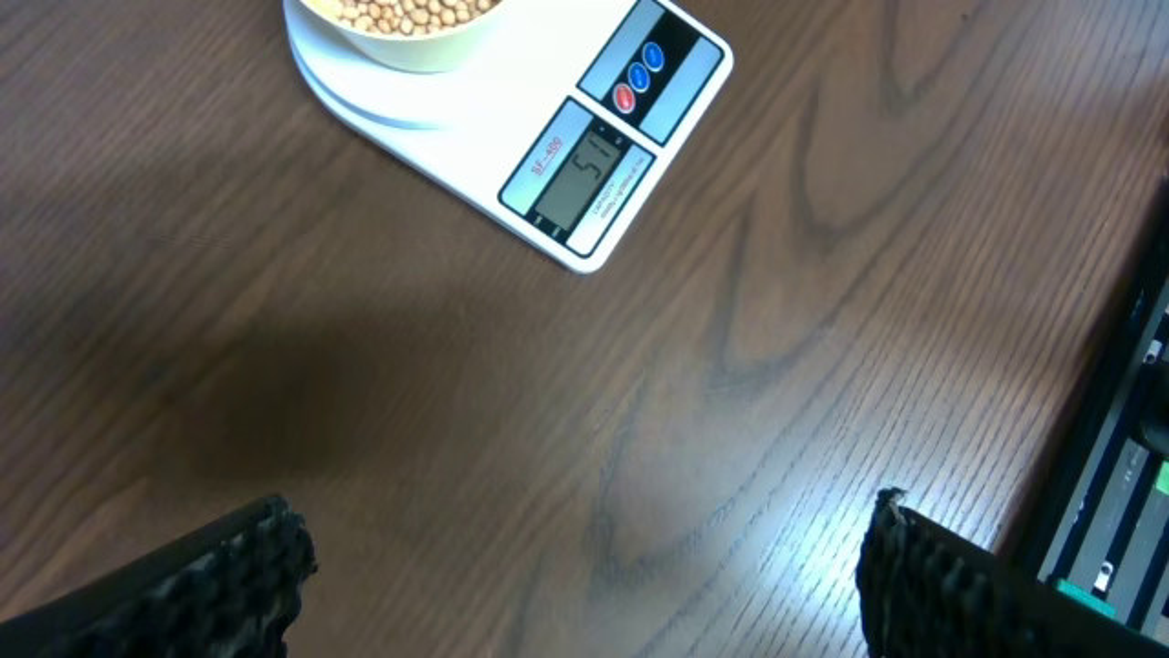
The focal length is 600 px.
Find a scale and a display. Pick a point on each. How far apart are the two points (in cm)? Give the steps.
Scale: at (545, 130), depth ≈ 30.1 cm
Display: at (590, 163), depth ≈ 30.3 cm
Gap across the image ≈ 2.8 cm
Depth gap = 30.3 - 30.1 = 0.2 cm
Total distance = √(gap across the image² + depth gap²) = √(2.8² + 0.2²) = 2.8 cm
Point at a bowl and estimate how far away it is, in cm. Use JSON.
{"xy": [421, 53], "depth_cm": 25.1}
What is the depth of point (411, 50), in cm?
24.8
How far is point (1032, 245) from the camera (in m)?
0.327
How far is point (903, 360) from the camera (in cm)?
31.2
